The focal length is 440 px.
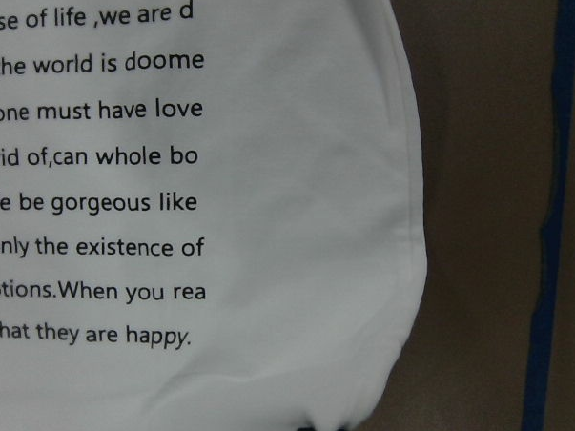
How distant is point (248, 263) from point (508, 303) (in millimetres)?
125

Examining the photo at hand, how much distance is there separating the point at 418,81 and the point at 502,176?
59 millimetres

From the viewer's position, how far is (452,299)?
211mm

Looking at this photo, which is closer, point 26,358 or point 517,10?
point 517,10

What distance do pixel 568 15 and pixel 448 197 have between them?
96mm

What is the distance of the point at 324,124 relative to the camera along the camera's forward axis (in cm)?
20.5

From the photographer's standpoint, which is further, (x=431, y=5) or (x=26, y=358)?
(x=26, y=358)

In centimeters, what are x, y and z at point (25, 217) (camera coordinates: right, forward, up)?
(-13.0, 21.7, -0.1)

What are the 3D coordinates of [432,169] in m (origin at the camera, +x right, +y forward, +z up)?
(0.068, 0.207, 0.022)

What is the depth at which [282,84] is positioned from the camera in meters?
0.20

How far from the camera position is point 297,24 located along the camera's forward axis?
0.669 feet

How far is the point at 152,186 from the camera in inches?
8.33

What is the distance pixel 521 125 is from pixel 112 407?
24.0cm

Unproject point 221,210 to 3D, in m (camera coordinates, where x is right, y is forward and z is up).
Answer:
(-0.031, 0.210, 0.003)

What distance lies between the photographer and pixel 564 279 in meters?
0.21

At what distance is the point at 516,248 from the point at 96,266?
0.661 feet

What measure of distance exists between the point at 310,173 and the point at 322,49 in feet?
0.19

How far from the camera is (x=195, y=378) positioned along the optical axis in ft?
0.71

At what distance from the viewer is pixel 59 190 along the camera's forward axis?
0.21 metres

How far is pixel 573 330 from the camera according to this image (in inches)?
8.16
